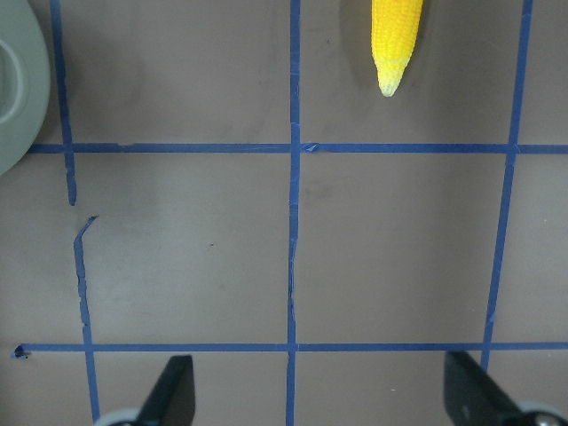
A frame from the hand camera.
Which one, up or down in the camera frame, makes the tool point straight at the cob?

Go up to aim at the cob.

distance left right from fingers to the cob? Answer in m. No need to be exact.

0.09 metres right, approximately.

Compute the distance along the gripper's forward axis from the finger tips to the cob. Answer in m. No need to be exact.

The cob: 0.24 metres.

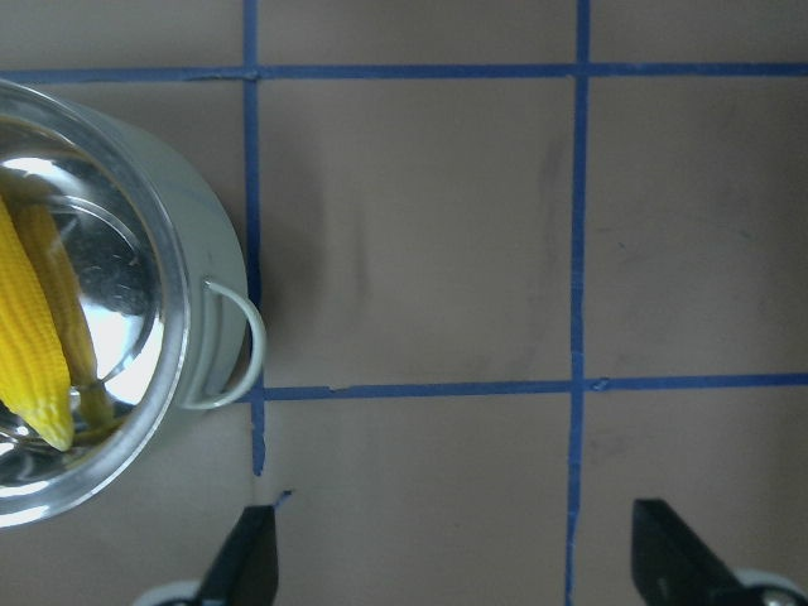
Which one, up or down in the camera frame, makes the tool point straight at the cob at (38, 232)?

Go up to aim at the cob at (38, 232).

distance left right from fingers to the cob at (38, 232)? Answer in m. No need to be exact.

0.25 metres left, approximately.

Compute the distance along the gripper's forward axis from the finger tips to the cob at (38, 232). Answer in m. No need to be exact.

The cob at (38, 232): 0.23 metres.

